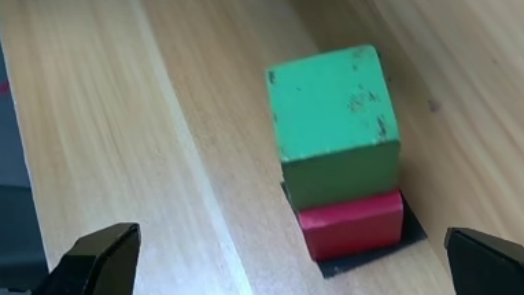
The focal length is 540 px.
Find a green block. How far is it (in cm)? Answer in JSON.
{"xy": [339, 142], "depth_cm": 17.8}
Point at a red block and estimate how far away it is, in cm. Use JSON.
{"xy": [347, 228], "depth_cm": 21.6}
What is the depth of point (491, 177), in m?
0.25
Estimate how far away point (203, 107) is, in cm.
29.4
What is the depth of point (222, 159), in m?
0.28
